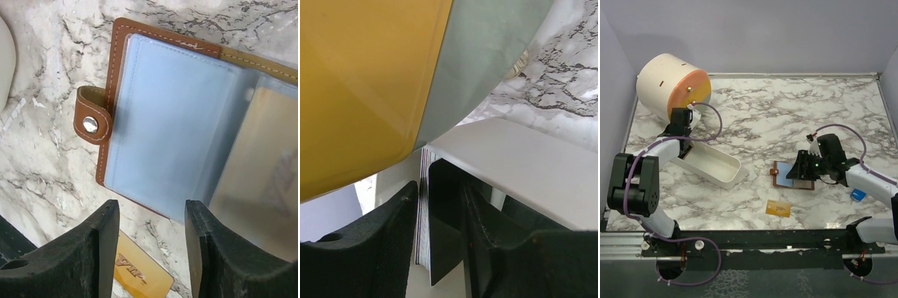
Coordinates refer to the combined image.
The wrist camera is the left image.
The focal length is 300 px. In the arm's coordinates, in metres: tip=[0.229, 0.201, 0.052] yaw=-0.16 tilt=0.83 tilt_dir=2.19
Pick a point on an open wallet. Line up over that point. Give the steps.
Open wallet: at (176, 132)
Going straight down, the gripper lands at: (181, 189)
Gap right in the image ≈ -0.001 m
Gap up in the image ≈ 0.033 m
Image right, in the arm's axes = (cos(yaw), sin(yaw)) = (cos(-0.16), sin(-0.16)) = (0.987, -0.159)
Image up, in the arm's axes = (-sin(yaw), cos(yaw)) = (0.159, 0.987)
Move = gap right * image right + gap up * image up = -0.001 * (0.987, -0.159) + 0.033 * (0.159, 0.987) = (0.004, 0.033) m
Goal = tip + move = (0.229, 0.201) + (0.004, 0.033) = (0.233, 0.234) m
Distance to move = sqrt(0.004^2 + 0.033^2) = 0.033 m
Already lined up (within 0.02 m)? 0.033 >= 0.02, so no
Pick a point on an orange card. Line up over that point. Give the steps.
Orange card: at (143, 276)
Going straight down, the gripper lands at: (181, 189)
Gap right in the image ≈ -0.048 m
Gap up in the image ≈ -0.092 m
Image right, in the arm's axes = (cos(yaw), sin(yaw)) = (cos(-0.16), sin(-0.16)) = (0.987, -0.159)
Image up, in the arm's axes = (-sin(yaw), cos(yaw)) = (0.159, 0.987)
Move = gap right * image right + gap up * image up = -0.048 * (0.987, -0.159) + (-0.092) * (0.159, 0.987) = (-0.062, -0.083) m
Goal = tip + move = (0.229, 0.201) + (-0.062, -0.083) = (0.167, 0.118) m
Distance to move = sqrt((-0.062)^2 + (-0.083)^2) = 0.104 m
Already lined up (within 0.02 m)? 0.104 >= 0.02, so no
